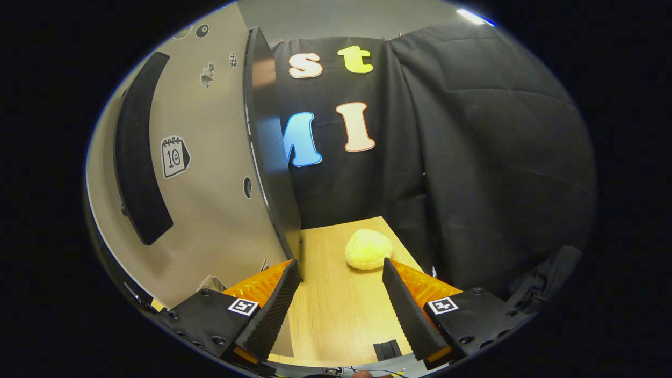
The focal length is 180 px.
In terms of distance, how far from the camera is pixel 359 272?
0.525 m

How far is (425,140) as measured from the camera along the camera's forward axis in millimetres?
723

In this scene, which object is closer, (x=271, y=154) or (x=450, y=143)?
(x=271, y=154)

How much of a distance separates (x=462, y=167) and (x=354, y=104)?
0.620 meters

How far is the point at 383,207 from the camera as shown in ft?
3.012

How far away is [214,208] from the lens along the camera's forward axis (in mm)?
173

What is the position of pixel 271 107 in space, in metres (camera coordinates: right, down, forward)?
(-0.200, -0.287, 0.450)

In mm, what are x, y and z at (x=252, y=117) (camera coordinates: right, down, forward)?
(-172, -165, 295)

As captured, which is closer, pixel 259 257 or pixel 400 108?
pixel 259 257

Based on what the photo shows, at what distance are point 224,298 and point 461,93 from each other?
3.006 feet

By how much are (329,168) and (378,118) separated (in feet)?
1.306

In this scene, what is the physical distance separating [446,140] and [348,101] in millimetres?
525

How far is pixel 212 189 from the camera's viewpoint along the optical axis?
0.176 m

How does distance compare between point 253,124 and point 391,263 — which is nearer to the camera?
point 391,263

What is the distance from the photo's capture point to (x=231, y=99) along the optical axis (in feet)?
0.718

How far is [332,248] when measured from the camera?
0.678 metres

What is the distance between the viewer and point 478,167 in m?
0.519

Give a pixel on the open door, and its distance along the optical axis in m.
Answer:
(209, 172), 0.171 m
